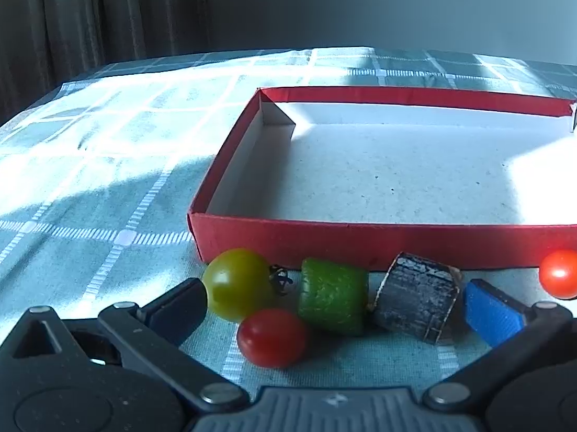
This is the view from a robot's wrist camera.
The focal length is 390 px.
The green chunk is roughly 3 centimetres across.
